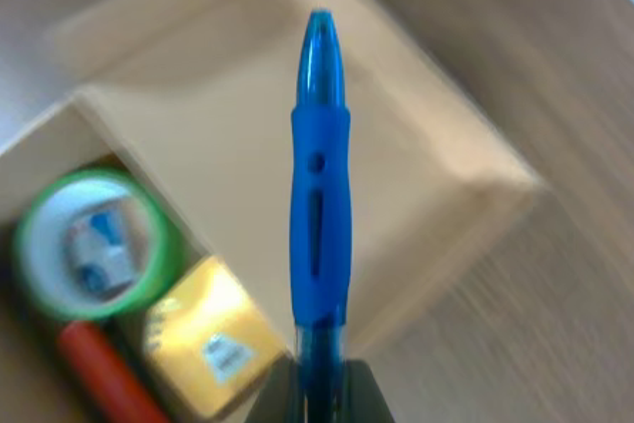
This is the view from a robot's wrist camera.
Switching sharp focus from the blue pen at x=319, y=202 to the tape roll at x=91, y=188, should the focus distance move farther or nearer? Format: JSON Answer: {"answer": "farther"}
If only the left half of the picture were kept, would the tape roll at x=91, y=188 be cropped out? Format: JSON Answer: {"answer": "no"}
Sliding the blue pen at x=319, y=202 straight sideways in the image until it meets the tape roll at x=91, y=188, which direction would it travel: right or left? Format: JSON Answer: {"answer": "left"}
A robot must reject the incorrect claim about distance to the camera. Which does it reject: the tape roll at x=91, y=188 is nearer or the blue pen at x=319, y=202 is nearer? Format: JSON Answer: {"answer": "the tape roll is nearer"}
